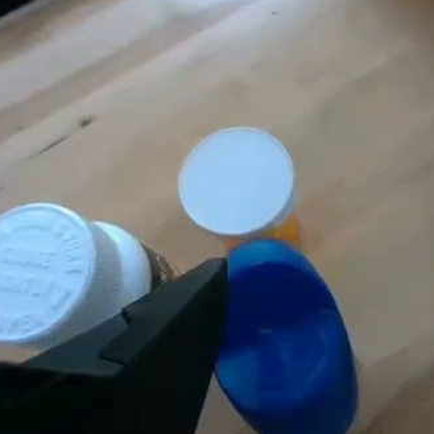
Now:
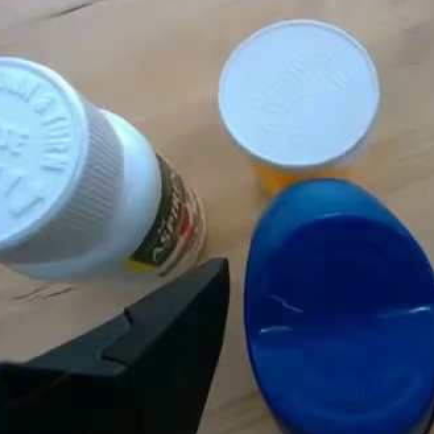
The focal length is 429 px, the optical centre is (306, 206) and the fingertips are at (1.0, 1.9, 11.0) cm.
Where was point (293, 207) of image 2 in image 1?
[236, 261]
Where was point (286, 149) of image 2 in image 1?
[234, 222]
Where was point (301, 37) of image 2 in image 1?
[232, 141]
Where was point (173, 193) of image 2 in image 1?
[160, 271]
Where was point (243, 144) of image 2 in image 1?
[202, 225]
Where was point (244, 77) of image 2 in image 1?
[194, 178]
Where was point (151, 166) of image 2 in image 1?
[139, 254]
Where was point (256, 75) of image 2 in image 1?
[203, 175]
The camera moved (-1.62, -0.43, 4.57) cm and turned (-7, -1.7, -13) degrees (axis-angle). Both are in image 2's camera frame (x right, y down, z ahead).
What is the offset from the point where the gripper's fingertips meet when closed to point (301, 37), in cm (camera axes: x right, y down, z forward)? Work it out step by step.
Same point in image 1: (232, 141)
Lens distortion: small
Without the rotation = (232, 141) rotated by (7, 1.7, 13) degrees = (266, 73)
Disparity in y = 73 − 37 = 36 px
Pixels from centre = 73 − 206 = -133 px
Depth = (focal length × move down − pixels from centre × move ahead) ÷ disparity = (429 × (-0.43) − (-133) × 4.57) ÷ 36 = (-184.47 − (-607.81)) ÷ 36 = 423.34 ÷ 36 = 11.8 cm
Right of the camera = (x − centre x) × depth ÷ focal length = (301 − 306) × 11.8 ÷ 429 = -0.1 cm
Down from the camera = (y − centre y) × depth ÷ focal length = (37 − 206) × 11.8 ÷ 429 = -4.6 cm
Offset = (right, down, depth) − fingertips = (-0.1, -4.6, 11.8) − (1.0, 1.9, 11.0) = (-1.1, -6.5, 0.8) cm
Is that point where the fingertips would close? no
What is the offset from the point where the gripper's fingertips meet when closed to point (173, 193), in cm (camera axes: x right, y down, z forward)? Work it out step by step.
Same point in image 1: (160, 271)
Lens distortion: small
Without the rotation = (160, 271) rotated by (7, 1.7, 13) degrees = (170, 186)
Disparity in y = 186 − 193 = -7 px, too small to triangulate
Depth ≈ 13.4 cm
Right of the camera = (x − centre x) × depth ÷ focal length = (173 − 306) × 13.4 ÷ 429 = -4.2 cm
Down from the camera = (y − centre y) × depth ÷ focal length = (193 − 206) × 13.4 ÷ 429 = -0.4 cm
Offset = (right, down, depth) − fingertips = (-4.2, -0.4, 13.4) − (1.0, 1.9, 11.0) = (-5.2, -2.3, 2.4) cm
Is that point where the fingertips would close? no
